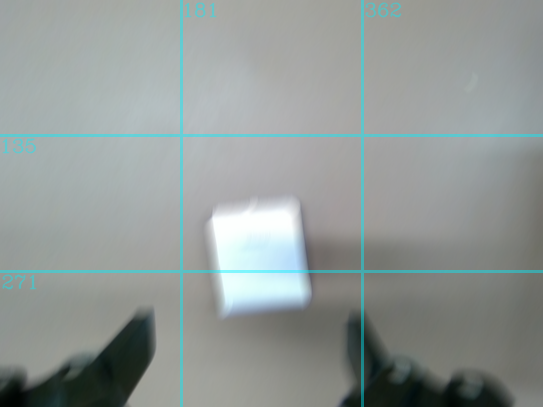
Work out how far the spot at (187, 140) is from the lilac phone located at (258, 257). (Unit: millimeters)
They're about 116 mm apart.

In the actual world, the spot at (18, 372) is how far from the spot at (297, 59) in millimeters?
It comes to 365 mm.

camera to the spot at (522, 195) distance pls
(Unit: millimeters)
That's 286 mm.

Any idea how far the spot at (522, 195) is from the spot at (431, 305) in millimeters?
126 mm or so.

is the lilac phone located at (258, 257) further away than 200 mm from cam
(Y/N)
Y

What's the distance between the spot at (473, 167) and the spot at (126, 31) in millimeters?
Around 319 mm.

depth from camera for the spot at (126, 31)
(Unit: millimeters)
About 273 mm from the camera.

